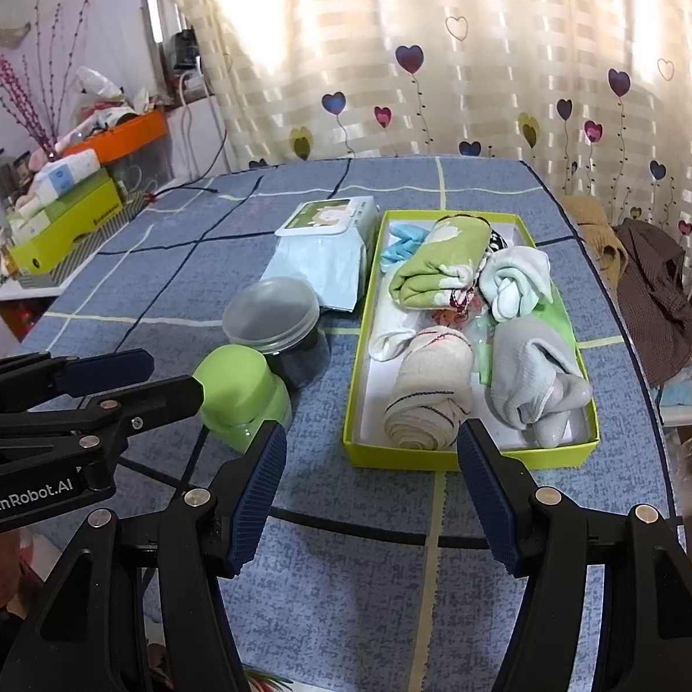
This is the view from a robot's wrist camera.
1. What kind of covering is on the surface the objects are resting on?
A blue cloth with dark and pale lines
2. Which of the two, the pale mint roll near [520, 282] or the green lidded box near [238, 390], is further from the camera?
The pale mint roll.
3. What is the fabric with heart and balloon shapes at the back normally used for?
Covering a window
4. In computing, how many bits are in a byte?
Eight
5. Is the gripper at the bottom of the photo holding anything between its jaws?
No, its jaws are open and there is nothing between them.
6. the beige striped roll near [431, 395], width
1.9 inches.
